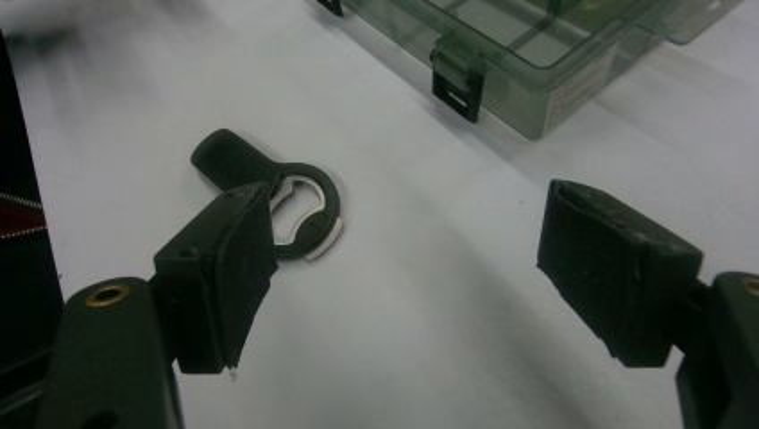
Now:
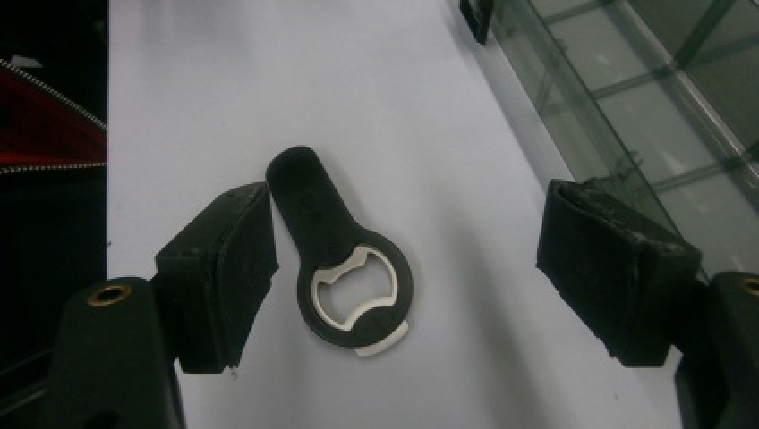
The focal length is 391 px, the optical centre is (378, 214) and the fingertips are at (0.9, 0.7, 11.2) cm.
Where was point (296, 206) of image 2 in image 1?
[225, 169]
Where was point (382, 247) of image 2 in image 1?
[303, 172]
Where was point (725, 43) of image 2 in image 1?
out of view
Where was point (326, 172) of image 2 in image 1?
[243, 139]
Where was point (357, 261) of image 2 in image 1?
[285, 191]
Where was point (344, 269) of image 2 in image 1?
[276, 200]
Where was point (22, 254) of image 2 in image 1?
out of view
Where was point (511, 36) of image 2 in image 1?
out of view
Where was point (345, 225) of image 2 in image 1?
[266, 167]
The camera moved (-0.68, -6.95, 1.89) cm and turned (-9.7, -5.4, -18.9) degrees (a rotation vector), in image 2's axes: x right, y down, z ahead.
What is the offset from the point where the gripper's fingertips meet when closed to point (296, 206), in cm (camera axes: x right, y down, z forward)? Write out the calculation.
Same point in image 1: (225, 169)
Lens distortion: small
Without the rotation = (225, 169) rotated by (9.7, 5.4, 18.9) degrees = (294, 61)
Parallax in y = 61 - 206 = -145 px
Pixels from centre = 61 - 214 = -153 px
Depth = (focal length × move down - pixels from centre × move ahead) / parallax = (391 × (-6.95) - (-153) × 1.89) / (-145) = (-2717.45 - (-289.17)) / (-145) = -2428.28 / (-145) = 16.7 cm
Right of the camera = (x - centre x) × depth / focal length = (296 - 378) × 16.7 / 391 = -3.5 cm
Down from the camera = (y - centre y) × depth / focal length = (206 - 214) × 16.7 / 391 = -0.3 cm
From the fingertips = (right, down, depth) - fingertips = (-3.5, -0.3, 16.7) - (0.9, 0.7, 11.2) = (-4.4, -1.0, 5.5) cm
If I closed now, would that point be between the fingertips? no
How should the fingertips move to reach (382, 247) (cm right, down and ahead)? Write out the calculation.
Same point in image 1: (303, 172)
Lens distortion: small
Without the rotation = (303, 172) rotated by (9.7, 5.4, 18.9) degrees = (367, 88)
Parallax in y = 88 - 247 = -159 px
Pixels from centre = 88 - 214 = -126 px
Depth = (focal length × move down - pixels from centre × move ahead) / parallax = (391 × (-6.95) - (-126) × 1.89) / (-159) = (-2717.45 - (-238.14)) / (-159) = -2479.31 / (-159) = 15.6 cm
Right of the camera = (x - centre x) × depth / focal length = (382 - 378) × 15.6 / 391 = 0.2 cm
Down from the camera = (y - centre y) × depth / focal length = (247 - 214) × 15.6 / 391 = 1.3 cm
From the fingertips = (right, down, depth) - fingertips = (0.2, 1.3, 15.6) - (0.9, 0.7, 11.2) = (-0.7, 0.6, 4.4) cm
If I closed now, would that point be between the fingertips? no
